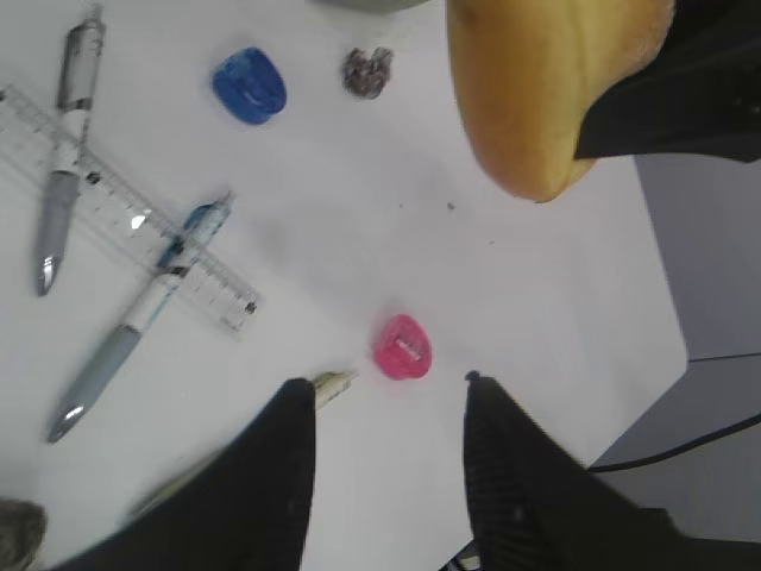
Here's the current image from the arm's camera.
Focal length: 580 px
Centering the tool tip on the bread calls for a sideways translation of 4.1 cm right.
For the fingertips to be even with the bread, the arm must advance 7.6 cm.
